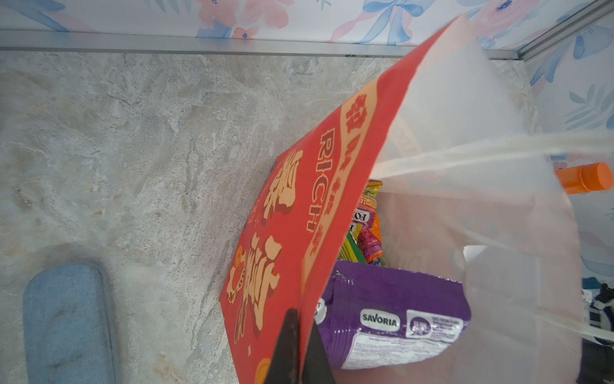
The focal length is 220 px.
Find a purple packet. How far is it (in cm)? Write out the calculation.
Pixel: (392, 299)
Endpoints: (385, 366), (399, 269)
Apparent span = √((399 - 385)² + (366 - 269)²) = 98 px
Physical span ≈ 6.2 cm
Distance from the camera = focal length × physical span / apparent span = 220 × 6.2 / 98 = 13.9 cm
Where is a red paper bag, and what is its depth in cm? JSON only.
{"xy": [299, 199], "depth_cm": 11.5}
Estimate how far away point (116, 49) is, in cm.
29.5
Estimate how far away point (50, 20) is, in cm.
27.3
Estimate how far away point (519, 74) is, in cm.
56.1
